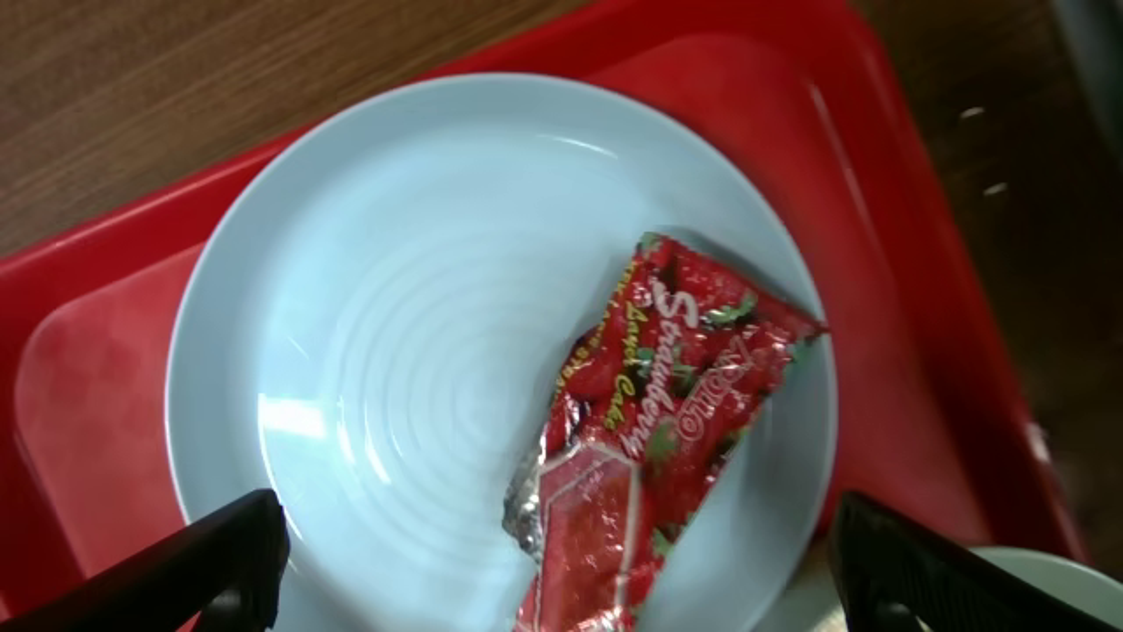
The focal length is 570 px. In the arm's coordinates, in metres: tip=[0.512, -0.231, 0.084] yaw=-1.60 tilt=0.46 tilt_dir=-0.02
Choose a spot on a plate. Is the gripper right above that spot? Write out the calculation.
Plate: at (418, 248)
Spot straight below the gripper: (560, 435)
Error right in the picture ≈ -0.043 m
Error up in the picture ≈ 0.055 m
Picture right, in the arm's axes = (cos(yaw), sin(yaw)) = (cos(-1.60), sin(-1.60)) = (-0.029, -1.000)
Picture up, in the arm's axes = (-sin(yaw), cos(yaw)) = (1.000, -0.029)
Move = error right × picture right + error up × picture up = -0.043 × (-0.029, -1.000) + 0.055 × (1.000, -0.029) = (0.056, 0.041) m
Target = tip + move = (0.512, -0.231) + (0.056, 0.041) = (0.568, -0.190) m
Distance to move = √(0.056² + 0.041²) = 0.069 m
Lined up (within 0.02 m)? 0.069 ≥ 0.02, so no
